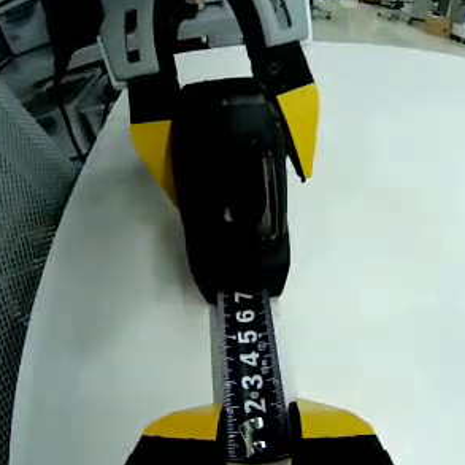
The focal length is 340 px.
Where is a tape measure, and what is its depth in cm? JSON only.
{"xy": [253, 380], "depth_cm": 12.2}
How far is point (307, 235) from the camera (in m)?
0.185
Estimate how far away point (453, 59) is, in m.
0.426
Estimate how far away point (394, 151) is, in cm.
23.8
